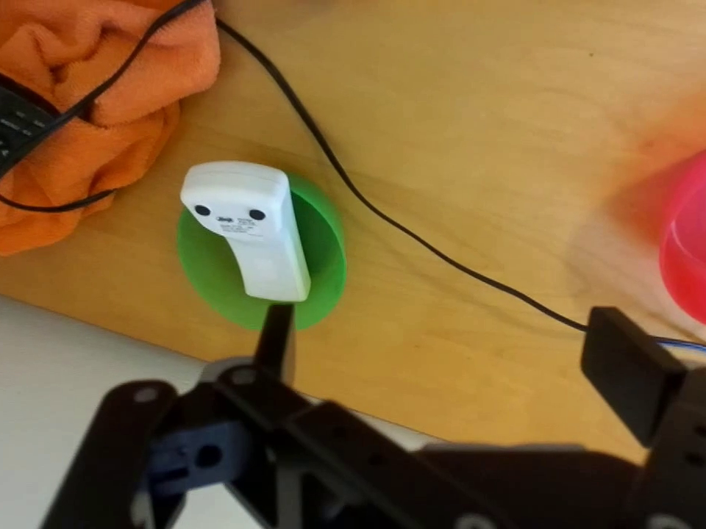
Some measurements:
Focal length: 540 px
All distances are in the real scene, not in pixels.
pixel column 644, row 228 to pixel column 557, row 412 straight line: 16.5 cm
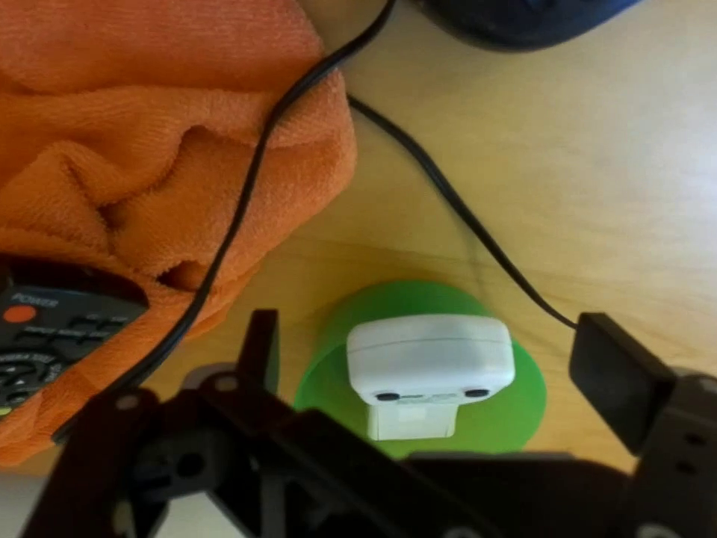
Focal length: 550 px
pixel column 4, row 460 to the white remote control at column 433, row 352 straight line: 20.6 cm
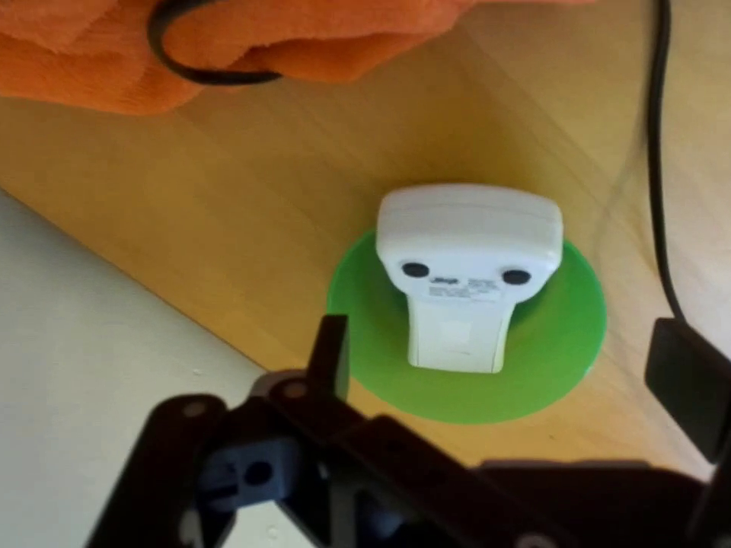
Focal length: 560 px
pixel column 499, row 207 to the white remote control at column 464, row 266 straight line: 2.4 cm
